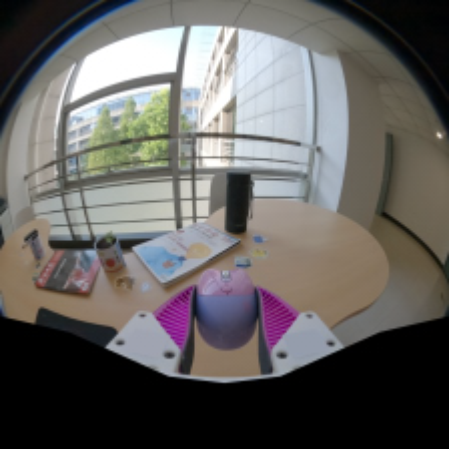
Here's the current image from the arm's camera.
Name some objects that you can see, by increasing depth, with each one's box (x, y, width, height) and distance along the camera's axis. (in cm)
- potted plant cup: [94, 231, 32, 42]; 36.5 cm
- small colorful sticker: [114, 277, 20, 14]; 36.6 cm
- small colorful sticker: [235, 257, 16, 12]; 48.2 cm
- small colorful sticker: [249, 249, 20, 10]; 52.0 cm
- black cylindrical speaker: [224, 172, 29, 63]; 55.9 cm

